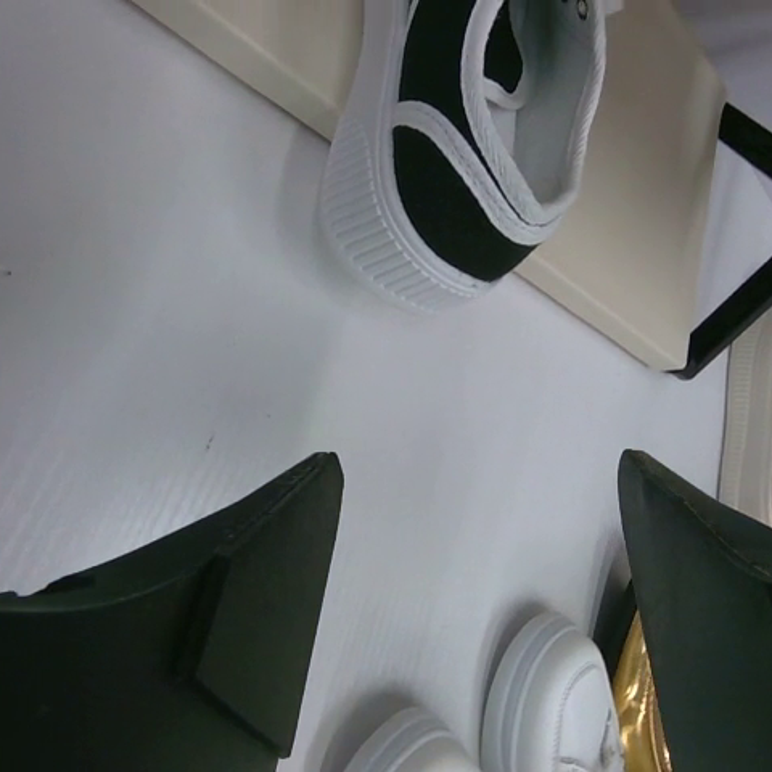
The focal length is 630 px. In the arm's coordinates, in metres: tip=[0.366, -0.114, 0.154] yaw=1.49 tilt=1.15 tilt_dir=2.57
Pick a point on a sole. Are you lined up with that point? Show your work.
Sole: pixel (365, 225)
Going straight down, the gripper lands at: (224, 452)
Error right in the image ≈ 0.023 m
Error up in the image ≈ 0.081 m
Image right, in the arm's axes = (cos(yaw), sin(yaw)) = (cos(1.49), sin(1.49)) = (0.081, 0.997)
Image up, in the arm's axes = (-sin(yaw), cos(yaw)) = (-0.997, 0.081)
Move = error right × image right + error up × image up = 0.023 × (0.081, 0.997) + 0.081 × (-0.997, 0.081) = (-0.079, 0.029) m
Goal = tip + move = (0.366, -0.114) + (-0.079, 0.029) = (0.287, -0.085) m
Length of the move = √((-0.079)² + 0.029²) = 0.084 m
Lined up (within 0.02 m)? 0.084 ≥ 0.02, so no
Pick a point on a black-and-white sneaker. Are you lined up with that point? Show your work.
Black-and-white sneaker: pixel (459, 151)
Going straight down, the gripper lands at: (224, 452)
Error right in the image ≈ 0.027 m
Error up in the image ≈ 0.097 m
Image right, in the arm's axes = (cos(yaw), sin(yaw)) = (cos(1.49), sin(1.49)) = (0.081, 0.997)
Image up, in the arm's axes = (-sin(yaw), cos(yaw)) = (-0.997, 0.081)
Move = error right × image right + error up × image up = 0.027 × (0.081, 0.997) + 0.097 × (-0.997, 0.081) = (-0.095, 0.035) m
Goal = tip + move = (0.366, -0.114) + (-0.095, 0.035) = (0.271, -0.079) m
Length of the move = √((-0.095)² + 0.035²) = 0.101 m
Lined up (within 0.02 m)? 0.101 ≥ 0.02, so no
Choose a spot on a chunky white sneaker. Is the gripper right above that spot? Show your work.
Chunky white sneaker: pixel (549, 722)
Going straight down, the gripper lands at: (224, 452)
Error right in the image ≈ 0.158 m
Error up in the image ≈ -0.143 m
Image right, in the arm's axes = (cos(yaw), sin(yaw)) = (cos(1.49), sin(1.49)) = (0.081, 0.997)
Image up, in the arm's axes = (-sin(yaw), cos(yaw)) = (-0.997, 0.081)
Move = error right × image right + error up × image up = 0.158 × (0.081, 0.997) + (-0.143) × (-0.997, 0.081) = (0.155, 0.146) m
Goal = tip + move = (0.366, -0.114) + (0.155, 0.146) = (0.521, 0.032) m
Length of the move = √(0.155² + 0.146²) = 0.213 m
Lined up (within 0.02 m)? 0.213 ≥ 0.02, so no
